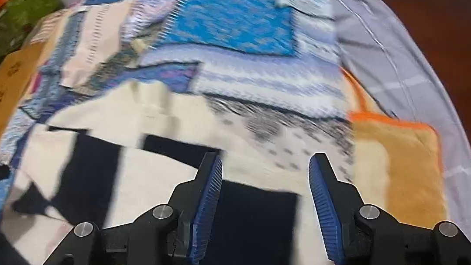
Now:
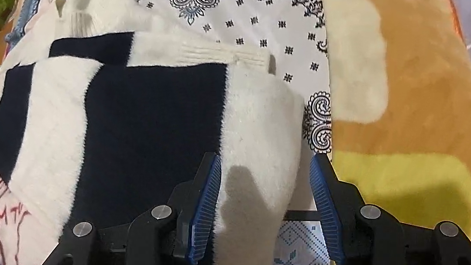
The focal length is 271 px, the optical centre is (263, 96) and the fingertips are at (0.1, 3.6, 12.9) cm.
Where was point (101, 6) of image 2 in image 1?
[188, 114]
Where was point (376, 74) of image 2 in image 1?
[380, 199]
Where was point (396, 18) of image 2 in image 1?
[398, 159]
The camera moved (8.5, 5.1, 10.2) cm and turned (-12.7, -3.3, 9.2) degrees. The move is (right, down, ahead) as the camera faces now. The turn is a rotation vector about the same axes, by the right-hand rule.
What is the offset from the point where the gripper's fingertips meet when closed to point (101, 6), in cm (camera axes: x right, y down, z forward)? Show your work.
Match in image 1: (188, 114)
Lens distortion: too large to triangulate
Depth by eye ≈ 21.7 cm
Right of the camera ≈ -15.6 cm
Down from the camera ≈ -8.7 cm
Offset = (right, down, depth) − fingertips = (-15.6, -8.7, 21.7) − (0.1, 3.6, 12.9) = (-15.7, -12.3, 8.8) cm
Between the fingers? no
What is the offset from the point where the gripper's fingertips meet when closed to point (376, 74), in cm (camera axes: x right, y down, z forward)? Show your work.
Match in image 1: (380, 199)
Lens distortion: too large to triangulate
Depth by eye ≈ 19.9 cm
Right of the camera ≈ 8.9 cm
Down from the camera ≈ -1.7 cm
Offset = (right, down, depth) − fingertips = (8.9, -1.7, 19.9) − (0.1, 3.6, 12.9) = (8.8, -5.3, 7.0) cm
Between the fingers? no
